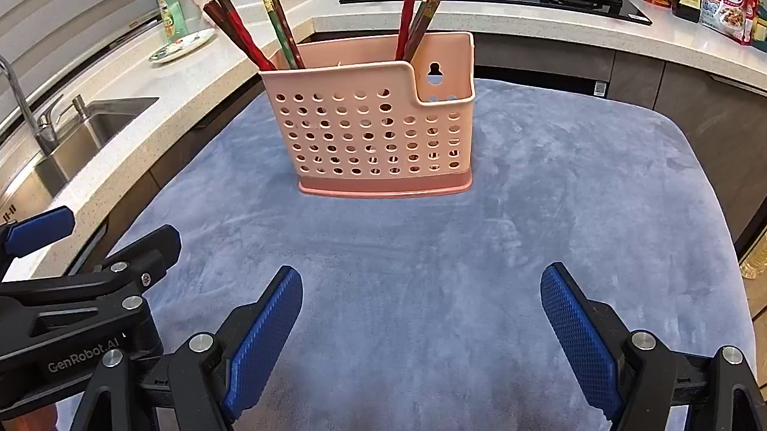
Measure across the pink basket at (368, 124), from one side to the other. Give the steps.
Physical size ≈ 15.9 cm
Opposite edges: (366, 37), (374, 197)
Size in the image = √((374 - 366)² + (197 - 37)²) = 160 px
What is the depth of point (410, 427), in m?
0.191
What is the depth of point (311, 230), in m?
0.325
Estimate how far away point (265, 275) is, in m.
0.285
